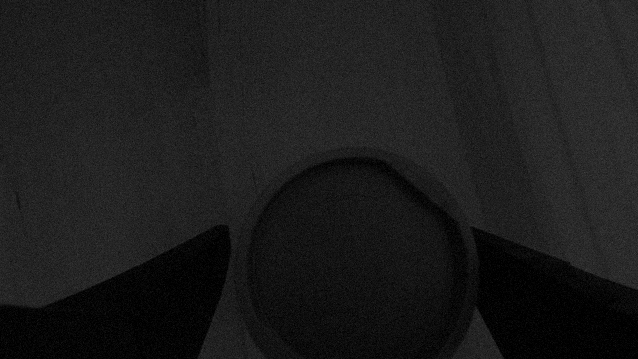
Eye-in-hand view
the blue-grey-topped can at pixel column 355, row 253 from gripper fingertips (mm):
26
